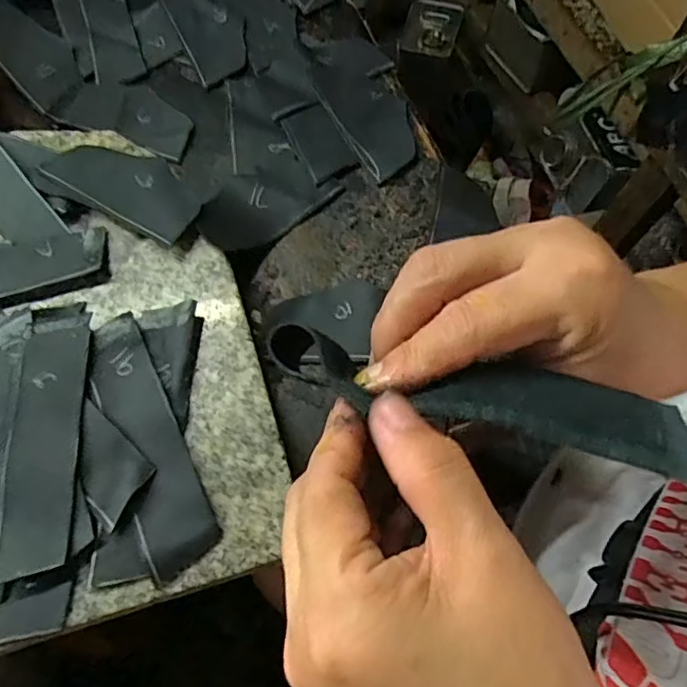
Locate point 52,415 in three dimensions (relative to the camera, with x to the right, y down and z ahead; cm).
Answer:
(-12.7, 3.2, 25.3)

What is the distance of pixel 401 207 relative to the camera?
334 millimetres

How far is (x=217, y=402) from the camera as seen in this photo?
267 millimetres

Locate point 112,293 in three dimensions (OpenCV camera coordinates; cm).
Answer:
(-11.7, -2.6, 29.3)

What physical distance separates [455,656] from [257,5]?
419mm

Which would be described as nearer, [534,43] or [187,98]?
[187,98]

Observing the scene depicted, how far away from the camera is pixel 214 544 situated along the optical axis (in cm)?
24.1

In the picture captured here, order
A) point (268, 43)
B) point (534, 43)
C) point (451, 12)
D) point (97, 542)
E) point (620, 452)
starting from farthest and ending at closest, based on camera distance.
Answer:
point (451, 12), point (534, 43), point (268, 43), point (97, 542), point (620, 452)

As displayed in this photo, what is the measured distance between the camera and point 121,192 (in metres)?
0.309

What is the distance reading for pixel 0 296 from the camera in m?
0.286

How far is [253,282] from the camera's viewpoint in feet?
1.041

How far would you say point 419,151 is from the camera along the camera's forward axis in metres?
0.351

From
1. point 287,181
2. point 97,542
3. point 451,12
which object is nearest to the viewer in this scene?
point 97,542

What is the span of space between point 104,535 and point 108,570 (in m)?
0.014

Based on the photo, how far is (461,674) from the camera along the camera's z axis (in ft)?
0.461

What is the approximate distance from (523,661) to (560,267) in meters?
0.113

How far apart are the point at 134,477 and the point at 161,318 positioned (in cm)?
7.8

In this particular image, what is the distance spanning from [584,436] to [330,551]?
0.086 metres

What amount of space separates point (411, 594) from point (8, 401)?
200 mm

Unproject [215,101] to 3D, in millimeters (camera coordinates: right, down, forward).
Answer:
(-82, -155, 370)

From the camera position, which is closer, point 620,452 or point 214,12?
point 620,452

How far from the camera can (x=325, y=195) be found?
0.337 meters

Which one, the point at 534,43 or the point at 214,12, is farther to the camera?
the point at 534,43
